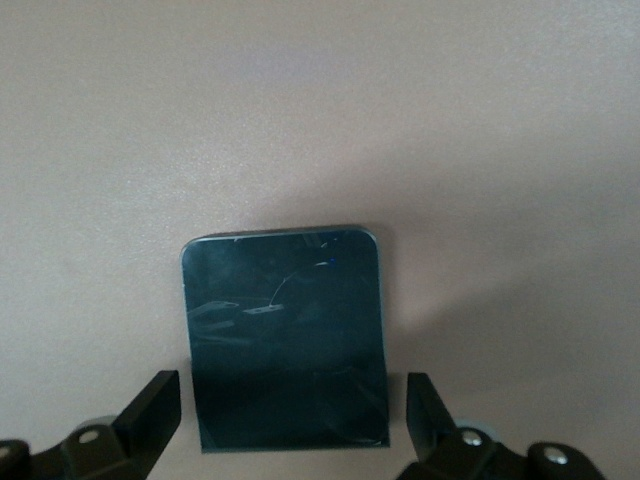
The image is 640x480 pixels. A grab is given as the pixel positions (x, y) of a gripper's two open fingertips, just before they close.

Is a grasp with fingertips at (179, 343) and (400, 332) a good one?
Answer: Yes

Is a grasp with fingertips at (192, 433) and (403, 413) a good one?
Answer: Yes

